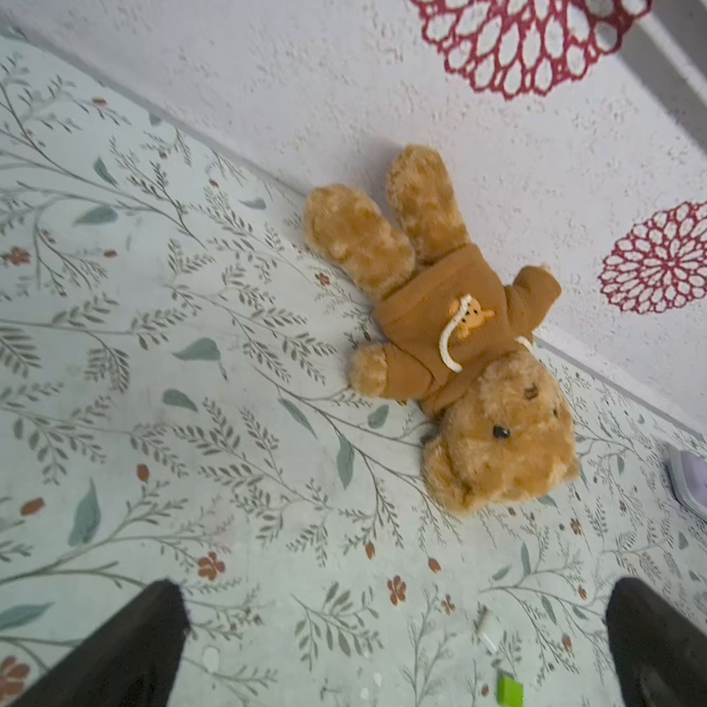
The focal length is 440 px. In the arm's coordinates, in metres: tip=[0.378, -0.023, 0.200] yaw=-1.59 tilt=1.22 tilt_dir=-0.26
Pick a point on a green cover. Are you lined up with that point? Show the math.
Green cover: at (510, 690)
Where the gripper would land, going straight down: (190, 680)
Error right in the image ~ 0.217 m
Error up in the image ~ 0.002 m
Image right, in the arm's axes = (cos(yaw), sin(yaw)) = (cos(-1.59), sin(-1.59)) = (-0.019, -1.000)
Image up, in the arm's axes = (-sin(yaw), cos(yaw)) = (1.000, -0.019)
Move = error right * image right + error up * image up = 0.217 * (-0.019, -1.000) + 0.002 * (1.000, -0.019) = (-0.002, -0.217) m
Goal = tip + move = (0.378, -0.023) + (-0.002, -0.217) = (0.376, -0.240) m
Length of the move = sqrt((-0.002)**2 + (-0.217)**2) = 0.217 m
Lined up (within 0.02 m)? 0.217 >= 0.02, so no
